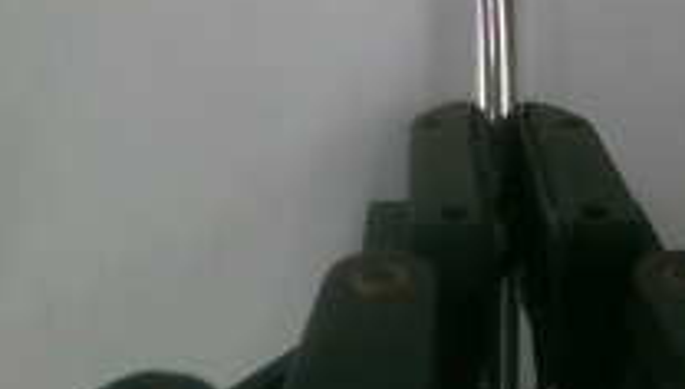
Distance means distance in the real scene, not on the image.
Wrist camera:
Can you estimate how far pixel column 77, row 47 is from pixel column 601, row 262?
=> 8.0 centimetres
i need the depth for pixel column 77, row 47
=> 10.8 centimetres
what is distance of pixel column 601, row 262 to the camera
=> 6.9 centimetres
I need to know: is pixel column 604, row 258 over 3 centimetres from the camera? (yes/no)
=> yes
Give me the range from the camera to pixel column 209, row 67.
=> 10.8 centimetres
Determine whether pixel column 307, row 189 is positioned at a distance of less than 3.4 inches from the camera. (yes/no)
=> no
